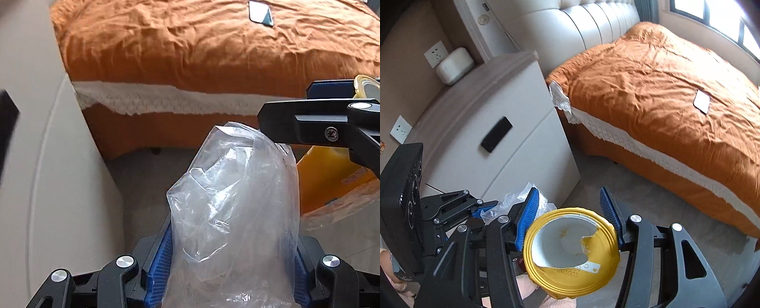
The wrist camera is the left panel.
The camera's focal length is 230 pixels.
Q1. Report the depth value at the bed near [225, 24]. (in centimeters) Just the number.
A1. 57.4

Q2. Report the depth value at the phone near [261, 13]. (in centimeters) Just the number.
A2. 64.8

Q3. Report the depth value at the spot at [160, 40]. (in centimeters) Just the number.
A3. 49.0

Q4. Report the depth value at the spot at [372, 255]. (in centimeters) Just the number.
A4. 74.1

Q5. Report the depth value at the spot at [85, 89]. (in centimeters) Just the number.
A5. 48.9

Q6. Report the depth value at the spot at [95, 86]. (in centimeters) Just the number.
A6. 49.2

